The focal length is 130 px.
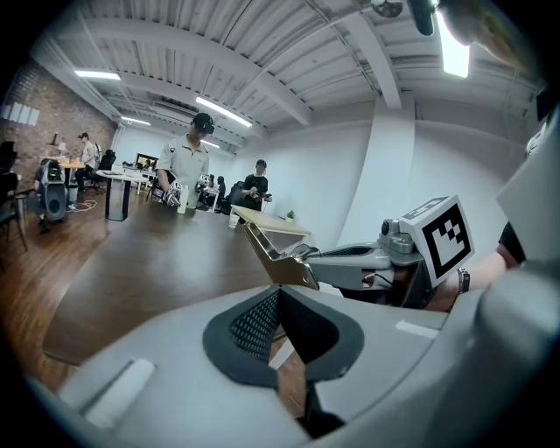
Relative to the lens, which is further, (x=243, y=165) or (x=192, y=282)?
(x=243, y=165)

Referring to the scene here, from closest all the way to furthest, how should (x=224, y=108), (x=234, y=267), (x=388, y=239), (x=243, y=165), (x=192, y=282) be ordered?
(x=388, y=239), (x=192, y=282), (x=234, y=267), (x=224, y=108), (x=243, y=165)

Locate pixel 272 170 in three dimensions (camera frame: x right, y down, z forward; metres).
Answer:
(-0.169, -1.179, 3.050)

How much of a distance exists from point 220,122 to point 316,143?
3.565m

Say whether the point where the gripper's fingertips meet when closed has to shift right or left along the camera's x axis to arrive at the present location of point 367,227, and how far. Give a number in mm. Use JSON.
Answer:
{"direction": "right", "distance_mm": 942}

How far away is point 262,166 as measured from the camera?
220.0 centimetres

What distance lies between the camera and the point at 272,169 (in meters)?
3.056

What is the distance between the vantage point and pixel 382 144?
1.168m

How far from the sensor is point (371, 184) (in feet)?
4.169

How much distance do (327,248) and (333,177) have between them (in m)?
1.052

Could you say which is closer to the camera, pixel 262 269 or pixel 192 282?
pixel 192 282

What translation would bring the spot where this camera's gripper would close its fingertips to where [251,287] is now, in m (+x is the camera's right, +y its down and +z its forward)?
(-0.103, 0.177, 0.301)

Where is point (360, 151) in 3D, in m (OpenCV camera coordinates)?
(1.125, -0.936, 1.545)

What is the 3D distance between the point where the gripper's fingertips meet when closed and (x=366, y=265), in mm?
85

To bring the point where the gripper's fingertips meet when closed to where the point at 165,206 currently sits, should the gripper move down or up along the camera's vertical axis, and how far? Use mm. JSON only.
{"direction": "up", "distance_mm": 148}

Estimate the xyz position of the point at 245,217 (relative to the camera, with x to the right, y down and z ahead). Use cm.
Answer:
(-42.2, -2.3, 159.8)

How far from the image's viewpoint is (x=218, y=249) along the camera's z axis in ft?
1.884

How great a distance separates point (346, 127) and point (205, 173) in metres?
2.121

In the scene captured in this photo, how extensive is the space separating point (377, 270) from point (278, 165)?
10.012ft

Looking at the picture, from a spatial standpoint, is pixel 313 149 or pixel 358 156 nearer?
pixel 358 156

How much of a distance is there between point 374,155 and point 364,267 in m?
1.704

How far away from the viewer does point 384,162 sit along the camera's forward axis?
1162mm

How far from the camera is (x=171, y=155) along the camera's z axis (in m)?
0.851

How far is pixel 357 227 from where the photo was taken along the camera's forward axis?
135.0 cm

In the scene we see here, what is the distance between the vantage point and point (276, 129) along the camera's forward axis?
3154 millimetres

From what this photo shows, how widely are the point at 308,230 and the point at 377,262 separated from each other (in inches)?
78.63

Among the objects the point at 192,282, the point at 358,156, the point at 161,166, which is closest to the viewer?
the point at 192,282
